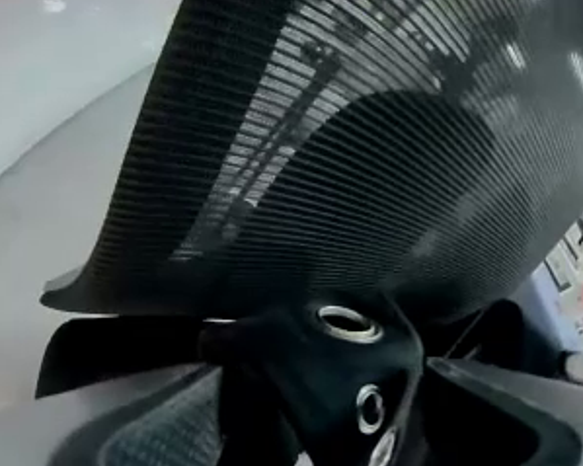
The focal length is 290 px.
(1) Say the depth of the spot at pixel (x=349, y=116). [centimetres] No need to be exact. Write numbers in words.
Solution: Twelve centimetres
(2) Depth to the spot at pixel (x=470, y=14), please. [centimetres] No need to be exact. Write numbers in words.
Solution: Ten centimetres
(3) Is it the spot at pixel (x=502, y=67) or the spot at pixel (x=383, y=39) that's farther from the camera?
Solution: The spot at pixel (x=502, y=67)
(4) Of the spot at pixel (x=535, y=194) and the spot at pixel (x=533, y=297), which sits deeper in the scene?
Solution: The spot at pixel (x=533, y=297)
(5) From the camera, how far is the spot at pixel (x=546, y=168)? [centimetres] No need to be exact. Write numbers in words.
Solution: Nineteen centimetres
